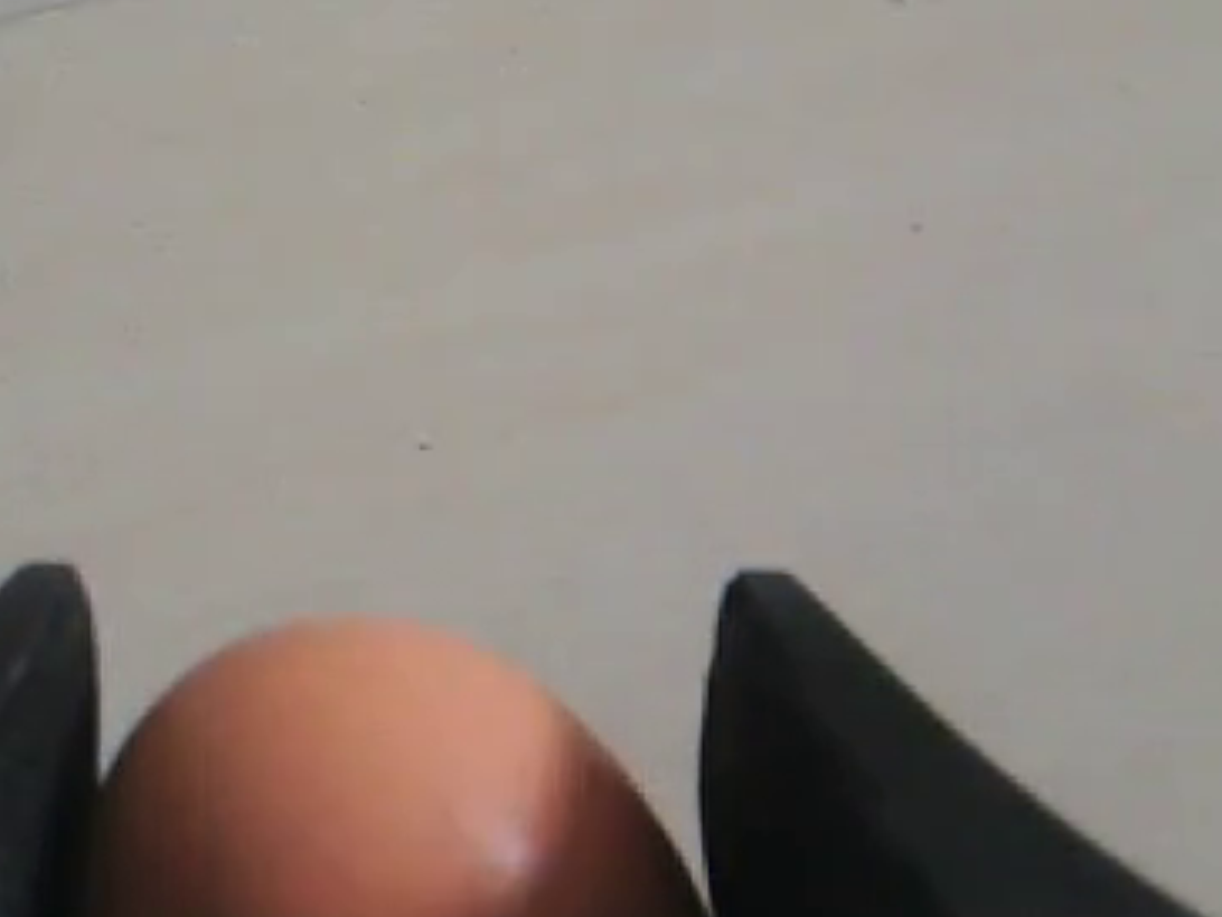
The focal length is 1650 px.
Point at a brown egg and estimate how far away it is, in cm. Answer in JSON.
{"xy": [387, 895], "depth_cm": 8.8}
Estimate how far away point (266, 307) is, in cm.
37.8
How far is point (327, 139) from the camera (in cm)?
40.7
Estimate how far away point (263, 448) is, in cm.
35.4
